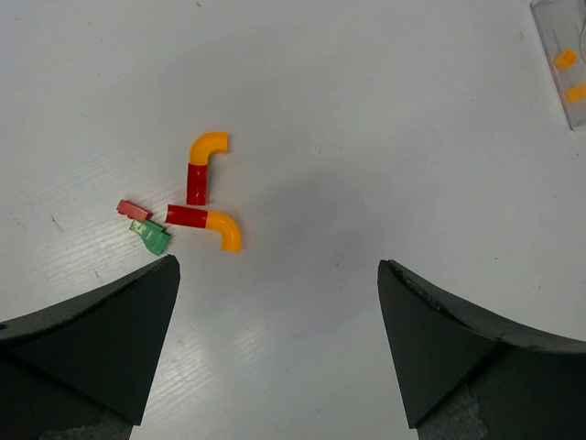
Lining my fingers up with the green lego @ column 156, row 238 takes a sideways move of 10.8 centimetres to the left.
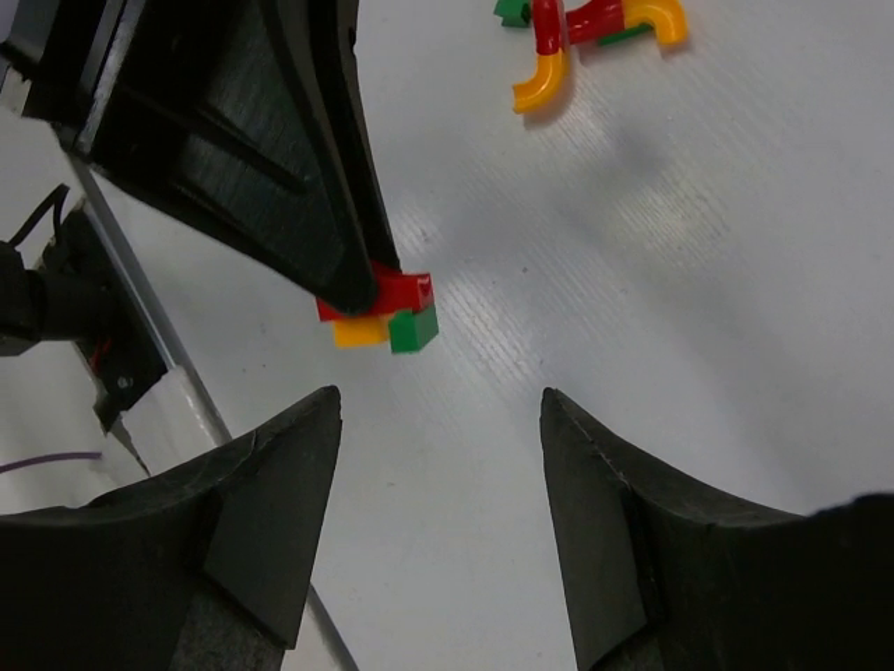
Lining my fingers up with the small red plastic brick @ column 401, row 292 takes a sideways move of 1.1 centimetres to the left.
